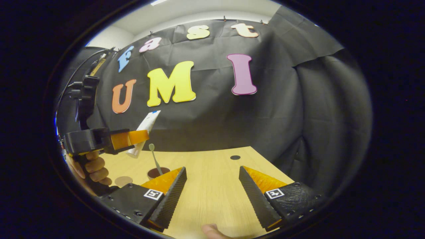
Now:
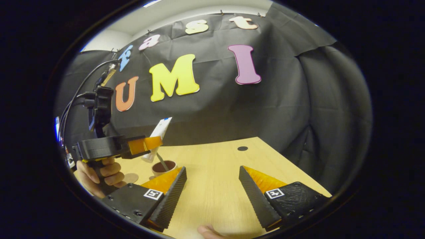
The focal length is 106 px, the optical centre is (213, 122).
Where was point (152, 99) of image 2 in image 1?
[148, 104]
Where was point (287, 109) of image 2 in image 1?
[280, 120]
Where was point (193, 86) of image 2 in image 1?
[189, 94]
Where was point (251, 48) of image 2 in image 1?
[249, 58]
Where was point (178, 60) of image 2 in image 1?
[177, 67]
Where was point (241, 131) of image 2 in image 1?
[234, 140]
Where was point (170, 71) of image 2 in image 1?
[168, 77]
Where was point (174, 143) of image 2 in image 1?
[168, 150]
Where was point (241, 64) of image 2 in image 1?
[238, 74]
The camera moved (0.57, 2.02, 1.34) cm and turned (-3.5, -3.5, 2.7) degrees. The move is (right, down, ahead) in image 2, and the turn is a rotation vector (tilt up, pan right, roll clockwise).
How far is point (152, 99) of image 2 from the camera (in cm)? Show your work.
Same point in image 1: (148, 104)
Lens distortion: too large to triangulate
Depth ≈ 63.4 cm
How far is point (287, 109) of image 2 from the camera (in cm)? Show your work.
Same point in image 1: (280, 120)
Lens distortion: too large to triangulate
Depth ≈ 53.8 cm
